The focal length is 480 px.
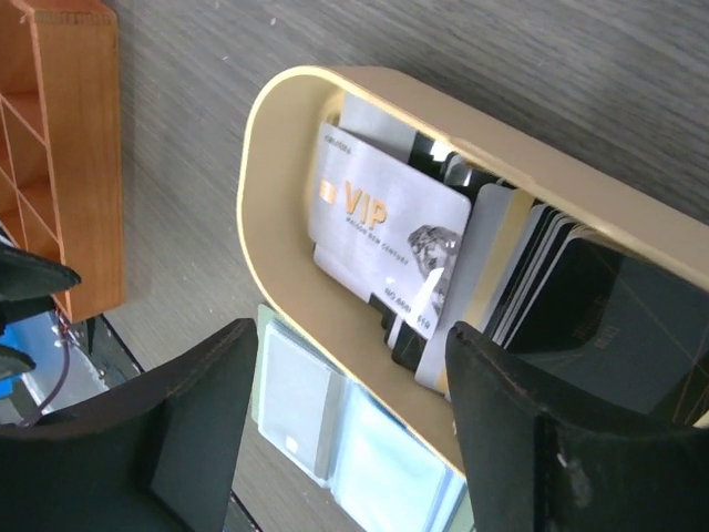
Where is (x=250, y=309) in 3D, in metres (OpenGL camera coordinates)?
(-0.066, -0.028, -0.306)

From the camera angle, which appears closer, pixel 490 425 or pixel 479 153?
pixel 490 425

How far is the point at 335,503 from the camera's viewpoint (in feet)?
1.017

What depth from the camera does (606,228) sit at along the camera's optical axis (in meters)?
0.106

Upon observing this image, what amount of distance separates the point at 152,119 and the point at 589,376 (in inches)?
11.72

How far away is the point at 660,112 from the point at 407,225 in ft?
0.263

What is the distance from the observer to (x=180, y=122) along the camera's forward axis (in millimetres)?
294

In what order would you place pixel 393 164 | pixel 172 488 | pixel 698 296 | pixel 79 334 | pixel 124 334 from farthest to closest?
pixel 79 334 > pixel 124 334 > pixel 393 164 > pixel 698 296 > pixel 172 488

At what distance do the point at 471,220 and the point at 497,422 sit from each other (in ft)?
0.230

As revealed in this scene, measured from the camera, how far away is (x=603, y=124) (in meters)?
0.140

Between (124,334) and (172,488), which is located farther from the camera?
(124,334)

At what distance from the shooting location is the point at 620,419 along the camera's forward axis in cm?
7.0

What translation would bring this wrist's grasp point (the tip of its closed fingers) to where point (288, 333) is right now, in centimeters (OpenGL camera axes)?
(-3.5, -1.8, -12.3)

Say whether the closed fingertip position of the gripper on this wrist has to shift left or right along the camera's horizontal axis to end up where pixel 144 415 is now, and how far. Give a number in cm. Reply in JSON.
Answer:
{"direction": "left", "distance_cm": 3.1}

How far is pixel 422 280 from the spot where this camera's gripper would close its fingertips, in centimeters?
3.3

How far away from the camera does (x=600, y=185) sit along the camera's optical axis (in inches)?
4.87

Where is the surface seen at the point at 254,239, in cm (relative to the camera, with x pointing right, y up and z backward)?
(-4.3, 1.1, -20.7)

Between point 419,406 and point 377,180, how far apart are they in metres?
0.085

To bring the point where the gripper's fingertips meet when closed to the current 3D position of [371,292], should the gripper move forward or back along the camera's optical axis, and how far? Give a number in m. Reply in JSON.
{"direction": "forward", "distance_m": 0.047}

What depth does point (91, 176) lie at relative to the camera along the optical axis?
354 millimetres

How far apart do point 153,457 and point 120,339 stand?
48.8 centimetres

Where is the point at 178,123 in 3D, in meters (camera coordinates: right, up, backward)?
(-0.108, 0.087, -0.294)

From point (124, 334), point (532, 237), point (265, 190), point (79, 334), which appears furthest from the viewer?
point (79, 334)

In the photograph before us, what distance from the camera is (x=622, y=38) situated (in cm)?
13.0

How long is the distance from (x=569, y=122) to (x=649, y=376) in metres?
0.077

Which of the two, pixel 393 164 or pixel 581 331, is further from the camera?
pixel 393 164

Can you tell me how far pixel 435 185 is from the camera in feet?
0.501
